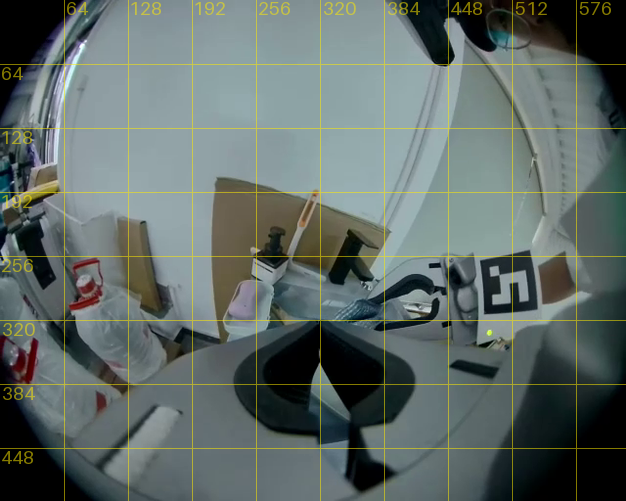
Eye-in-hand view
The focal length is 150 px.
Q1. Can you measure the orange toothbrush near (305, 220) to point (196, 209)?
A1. 39.0 centimeters

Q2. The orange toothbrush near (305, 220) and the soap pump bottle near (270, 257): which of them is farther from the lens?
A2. the orange toothbrush

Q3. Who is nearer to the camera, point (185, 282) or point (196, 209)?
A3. point (196, 209)

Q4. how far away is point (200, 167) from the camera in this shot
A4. 37.0 centimeters

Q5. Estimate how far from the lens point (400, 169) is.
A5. 43.8 centimeters

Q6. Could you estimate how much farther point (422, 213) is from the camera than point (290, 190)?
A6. 24.8 centimeters

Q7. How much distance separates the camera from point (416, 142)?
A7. 39.1 centimeters

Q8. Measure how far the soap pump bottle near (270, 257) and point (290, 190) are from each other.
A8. 22.7 centimeters

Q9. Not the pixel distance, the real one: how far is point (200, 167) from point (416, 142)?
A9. 73.4 centimeters

